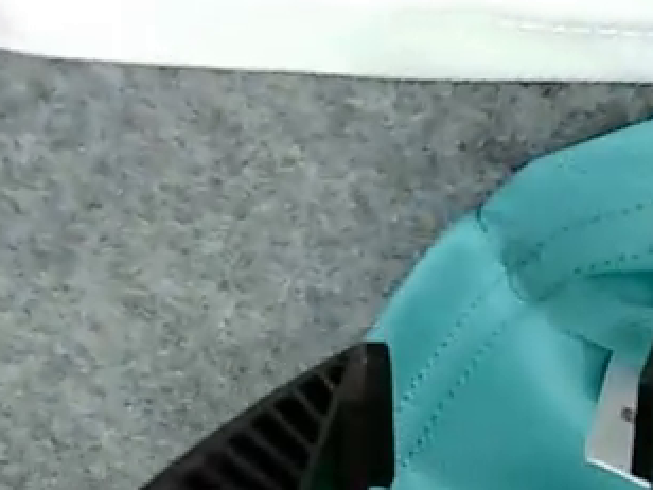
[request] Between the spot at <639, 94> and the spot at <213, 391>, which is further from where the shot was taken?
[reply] The spot at <213, 391>, it's more distant.
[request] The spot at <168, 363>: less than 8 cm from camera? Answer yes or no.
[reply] No.
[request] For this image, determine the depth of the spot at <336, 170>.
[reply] Estimated at 15.6 cm.
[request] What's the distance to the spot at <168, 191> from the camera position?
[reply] Approximately 16.4 cm.
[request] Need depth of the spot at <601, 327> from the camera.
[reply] Close to 14.8 cm.
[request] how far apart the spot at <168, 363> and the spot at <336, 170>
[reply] roughly 5.5 cm
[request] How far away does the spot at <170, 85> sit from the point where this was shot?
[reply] Approximately 15.3 cm.
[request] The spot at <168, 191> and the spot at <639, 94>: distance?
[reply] It's about 7.8 cm.
